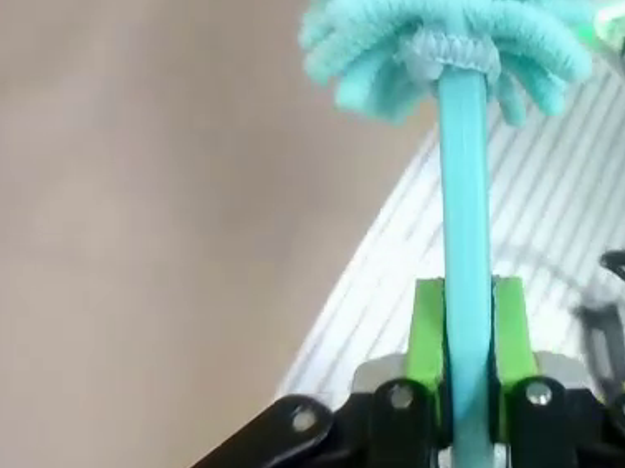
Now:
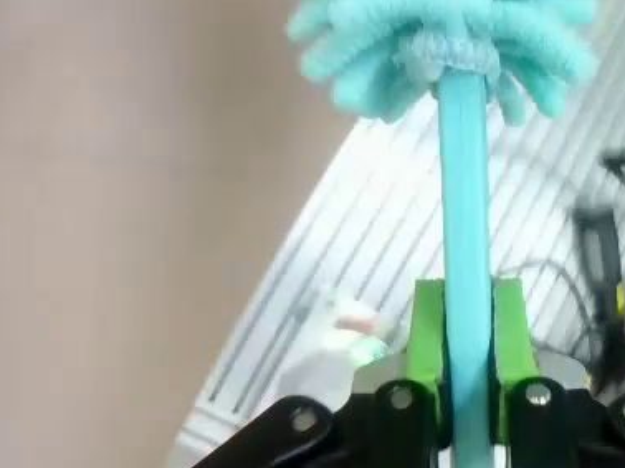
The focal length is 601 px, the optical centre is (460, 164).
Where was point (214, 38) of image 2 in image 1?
[226, 154]
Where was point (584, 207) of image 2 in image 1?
[589, 306]
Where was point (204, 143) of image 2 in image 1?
[217, 254]
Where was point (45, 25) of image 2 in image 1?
[64, 135]
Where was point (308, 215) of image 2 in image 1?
[317, 321]
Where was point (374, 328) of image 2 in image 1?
hidden
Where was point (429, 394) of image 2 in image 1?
on the gripper
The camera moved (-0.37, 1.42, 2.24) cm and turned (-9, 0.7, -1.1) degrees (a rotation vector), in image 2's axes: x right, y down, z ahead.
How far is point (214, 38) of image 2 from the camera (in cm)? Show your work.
Match in image 1: (226, 154)
Lens distortion: too large to triangulate
Depth by eye ~ 45.4 cm
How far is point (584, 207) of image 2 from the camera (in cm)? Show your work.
Match in image 1: (589, 306)
Lens distortion: small
Without the rotation = (589, 306) rotated by (9, -0.7, 1.1) degrees = (577, 211)
Disparity in x = 577 - 584 = -7 px, too small to triangulate
Depth by eye ~ 81.4 cm
